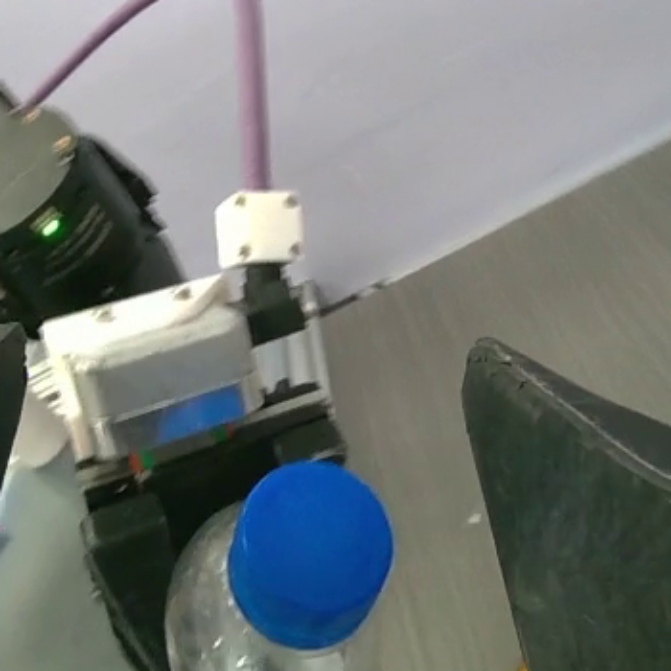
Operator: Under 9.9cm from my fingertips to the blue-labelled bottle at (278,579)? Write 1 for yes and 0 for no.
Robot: 1
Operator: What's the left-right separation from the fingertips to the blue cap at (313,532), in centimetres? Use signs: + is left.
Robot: -1.4
